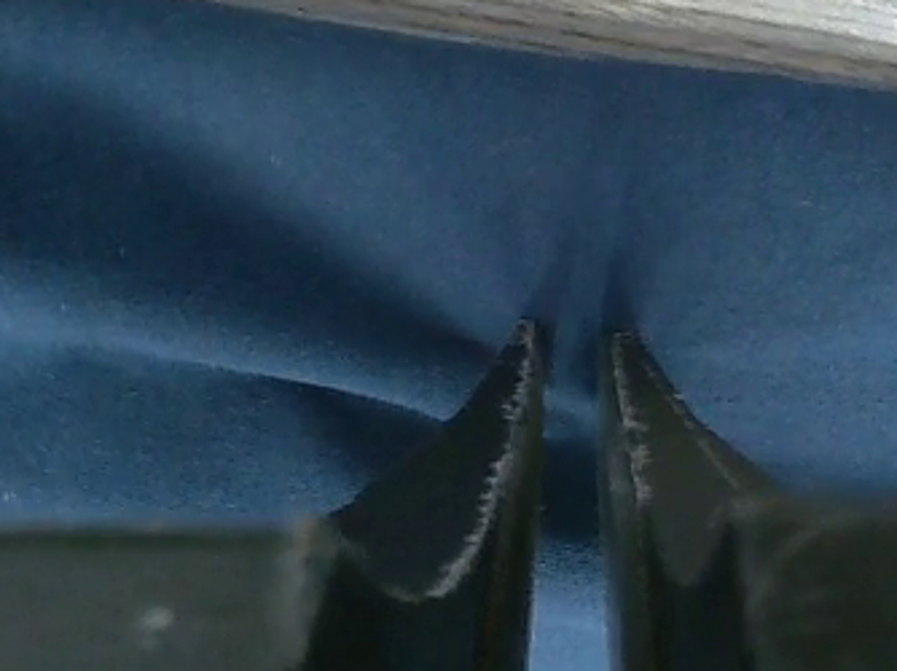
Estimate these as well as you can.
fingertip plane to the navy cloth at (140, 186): 0.9 cm
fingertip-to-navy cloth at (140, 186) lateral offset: left by 5.6 cm
